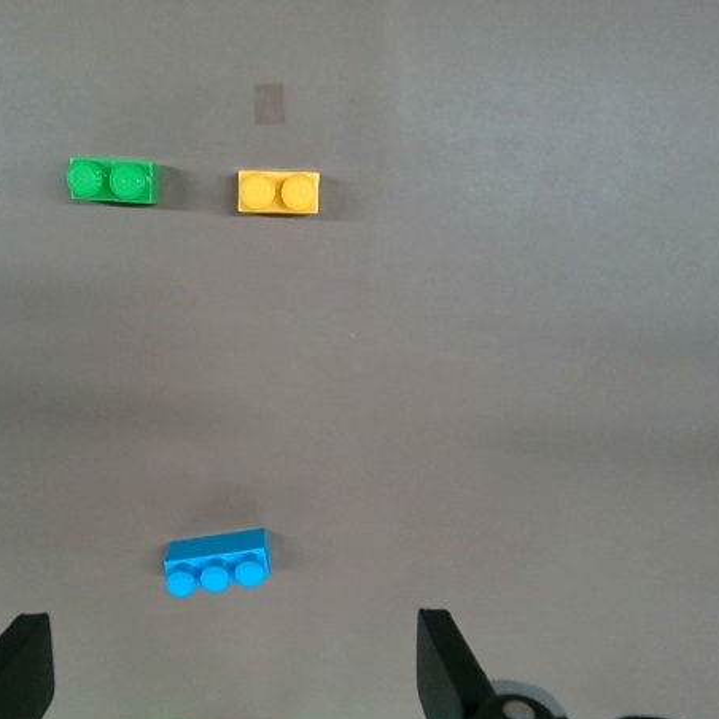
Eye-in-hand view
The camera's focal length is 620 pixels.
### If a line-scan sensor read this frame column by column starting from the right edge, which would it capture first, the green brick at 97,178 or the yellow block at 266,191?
the yellow block

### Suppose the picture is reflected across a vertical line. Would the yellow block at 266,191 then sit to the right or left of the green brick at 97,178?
left

